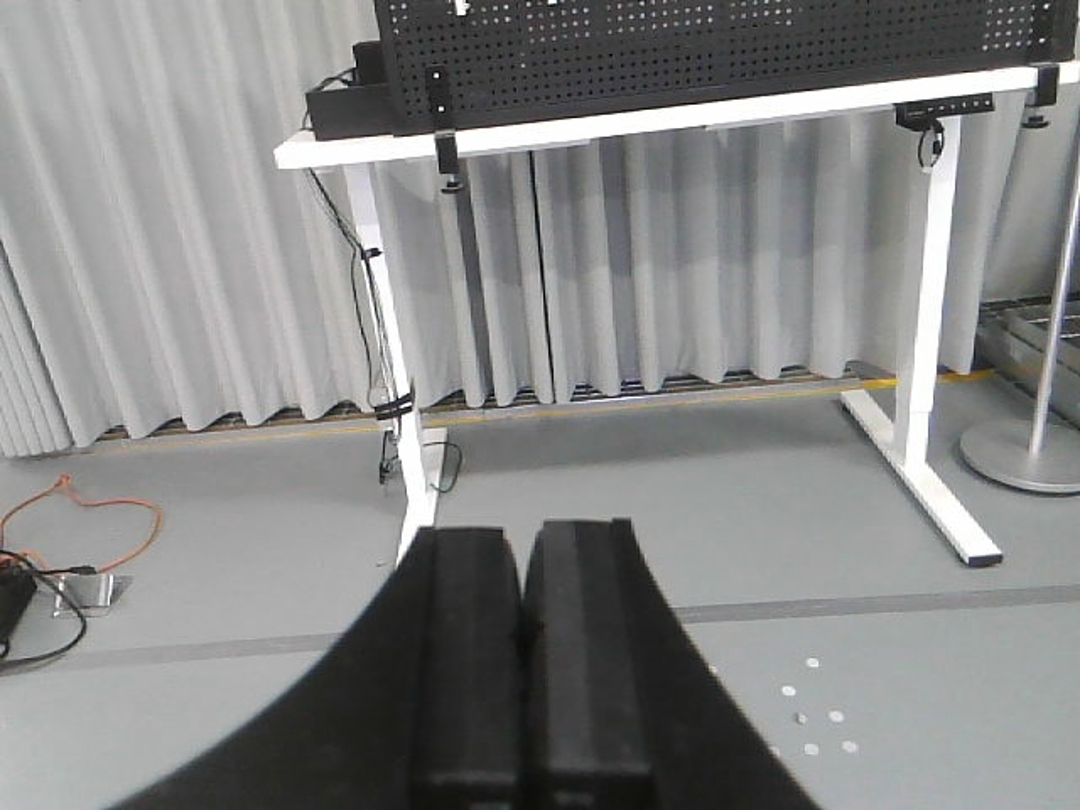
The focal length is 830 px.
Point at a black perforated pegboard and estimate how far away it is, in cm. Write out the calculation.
Location: (527, 59)
Edges: (388, 64), (1015, 64)
Apparent span = 1015 − 388 = 627 px
True span ≈ 89.8 cm
Depth = focal length × true span ÷ apparent span = 830 × 89.8 ÷ 627 = 118.9 cm
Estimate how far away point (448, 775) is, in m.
0.076
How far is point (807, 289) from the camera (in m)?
2.095
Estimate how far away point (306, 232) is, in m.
2.051
